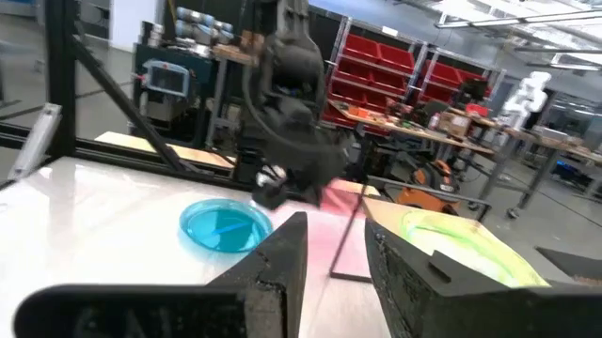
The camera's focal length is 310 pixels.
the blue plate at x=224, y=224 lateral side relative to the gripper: left
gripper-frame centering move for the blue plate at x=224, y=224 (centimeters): left by 14.4, then down by 21.5
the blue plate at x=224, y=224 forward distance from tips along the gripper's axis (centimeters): 36.1
